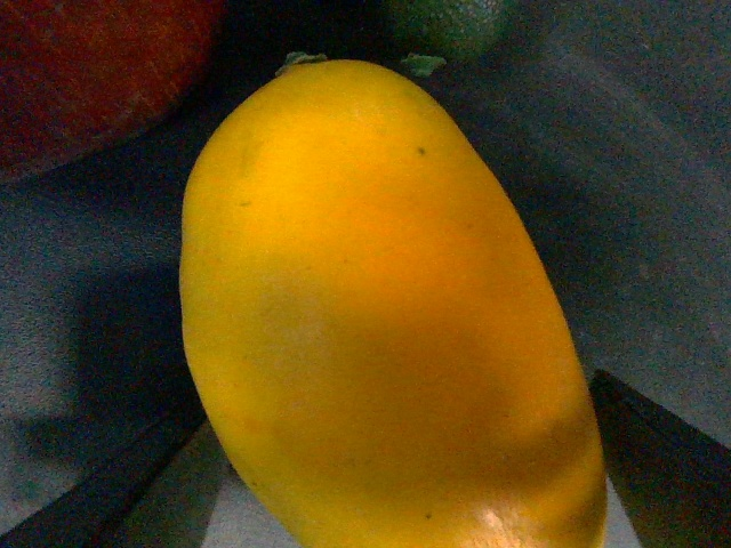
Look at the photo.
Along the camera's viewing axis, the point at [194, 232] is 68 mm out.
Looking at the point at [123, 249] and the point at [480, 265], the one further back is the point at [123, 249].
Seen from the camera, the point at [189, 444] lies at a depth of 79 mm.
